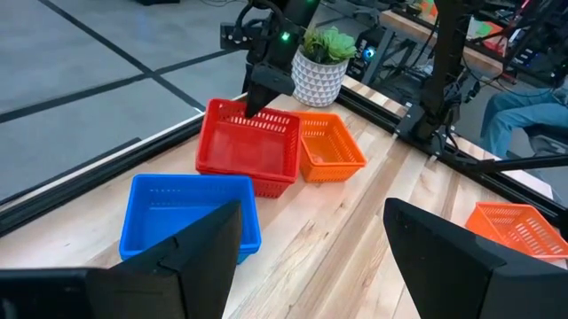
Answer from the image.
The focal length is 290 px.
How far should I advance the hand so its fingertips are level with the blue basket near 172,199?
(A) 0.171 metres
(B) 0.273 metres
Answer: B
So if I just push forward from here, do I pass within 0.05 metres of the red basket near 249,146?
(A) Yes
(B) No
Answer: B
What advance is still needed to bring the fingertips level with the red basket near 249,146?
(A) 0.649 metres
(B) 0.258 metres
(C) 1.030 metres
(D) 0.409 metres
Answer: D
sideways offset the blue basket near 172,199 vs gripper
(A) 0.176 metres right
(B) 0.176 metres left
Answer: B
